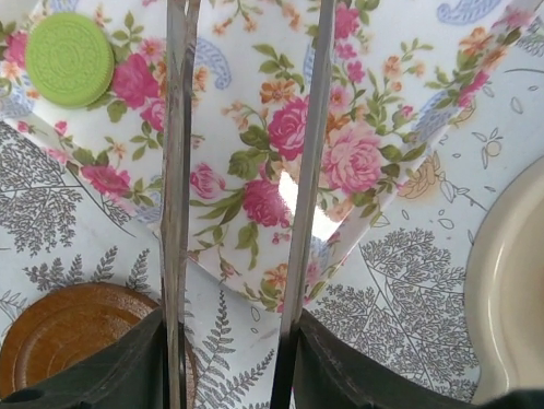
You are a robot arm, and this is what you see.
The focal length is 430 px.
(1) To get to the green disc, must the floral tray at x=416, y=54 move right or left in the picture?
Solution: left
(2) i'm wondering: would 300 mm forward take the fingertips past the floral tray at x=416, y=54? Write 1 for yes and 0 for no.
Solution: 1
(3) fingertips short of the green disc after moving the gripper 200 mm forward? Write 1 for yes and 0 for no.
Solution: 0
